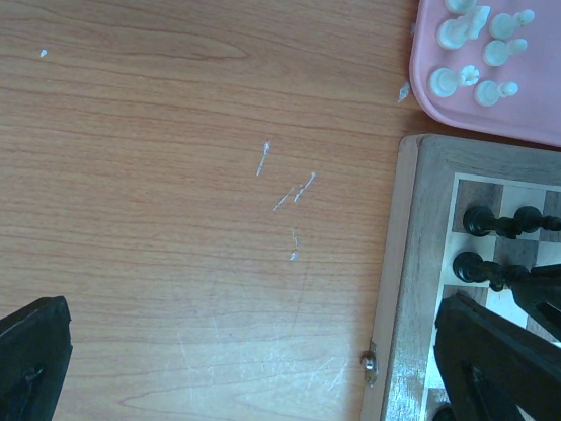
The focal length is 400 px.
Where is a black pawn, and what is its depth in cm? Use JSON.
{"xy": [480, 222], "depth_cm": 22.0}
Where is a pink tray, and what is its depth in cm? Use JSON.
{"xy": [541, 114], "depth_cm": 25.6}
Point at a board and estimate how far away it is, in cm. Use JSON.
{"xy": [447, 174], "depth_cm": 22.3}
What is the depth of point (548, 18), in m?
0.25
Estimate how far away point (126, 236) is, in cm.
21.8
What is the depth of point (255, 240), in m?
0.23
